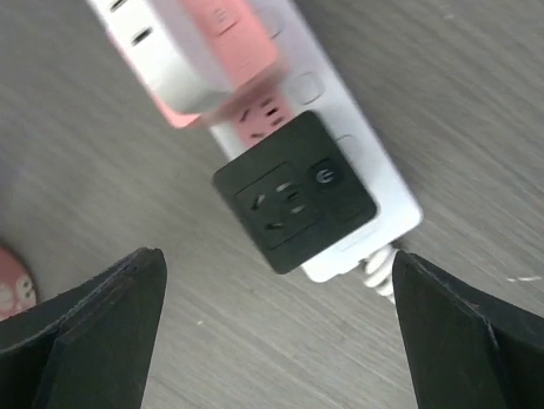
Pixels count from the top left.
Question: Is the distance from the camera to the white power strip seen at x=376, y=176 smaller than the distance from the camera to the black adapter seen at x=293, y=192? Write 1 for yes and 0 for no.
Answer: 0

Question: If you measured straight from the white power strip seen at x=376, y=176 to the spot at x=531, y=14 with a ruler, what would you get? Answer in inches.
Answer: 5.5 in

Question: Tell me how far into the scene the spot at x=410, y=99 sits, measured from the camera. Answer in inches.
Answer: 11.4 in

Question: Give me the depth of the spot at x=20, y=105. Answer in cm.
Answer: 31.1 cm

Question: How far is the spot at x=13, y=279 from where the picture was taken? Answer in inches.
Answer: 12.0 in

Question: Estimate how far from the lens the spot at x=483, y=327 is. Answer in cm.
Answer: 8.5 cm

